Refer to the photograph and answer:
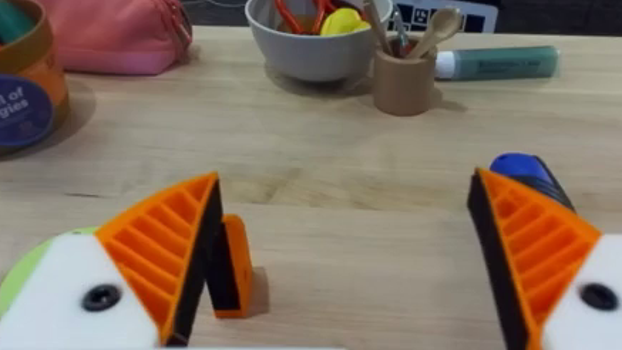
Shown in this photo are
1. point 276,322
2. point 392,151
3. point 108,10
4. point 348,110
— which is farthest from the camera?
point 108,10

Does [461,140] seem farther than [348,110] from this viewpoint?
No

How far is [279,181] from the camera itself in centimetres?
43.3

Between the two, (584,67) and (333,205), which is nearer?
(333,205)

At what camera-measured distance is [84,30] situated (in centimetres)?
55.9

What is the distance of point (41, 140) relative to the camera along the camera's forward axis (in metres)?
0.49

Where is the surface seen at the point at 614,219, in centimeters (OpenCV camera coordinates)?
(22.9, 3.4, 38.5)

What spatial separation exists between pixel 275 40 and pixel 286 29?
0.08m

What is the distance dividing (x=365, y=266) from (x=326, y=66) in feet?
0.72

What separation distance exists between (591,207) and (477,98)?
0.17 metres

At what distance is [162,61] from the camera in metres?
0.57

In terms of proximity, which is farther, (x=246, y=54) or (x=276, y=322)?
(x=246, y=54)

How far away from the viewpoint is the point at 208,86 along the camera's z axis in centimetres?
55.4

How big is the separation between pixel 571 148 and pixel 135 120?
0.40m

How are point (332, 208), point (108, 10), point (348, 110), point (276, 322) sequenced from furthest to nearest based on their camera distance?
point (108, 10)
point (348, 110)
point (332, 208)
point (276, 322)

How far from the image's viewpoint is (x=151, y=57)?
1.859 ft

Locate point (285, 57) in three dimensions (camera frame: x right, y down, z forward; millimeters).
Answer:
(-25, -114, 504)

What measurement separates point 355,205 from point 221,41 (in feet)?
1.06

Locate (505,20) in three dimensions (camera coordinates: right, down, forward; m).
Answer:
(1.046, -0.830, 2.717)

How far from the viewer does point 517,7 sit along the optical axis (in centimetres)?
284.4

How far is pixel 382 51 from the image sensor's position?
0.48 meters

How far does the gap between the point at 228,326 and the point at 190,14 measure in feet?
9.60

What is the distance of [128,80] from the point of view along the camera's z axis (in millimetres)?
568
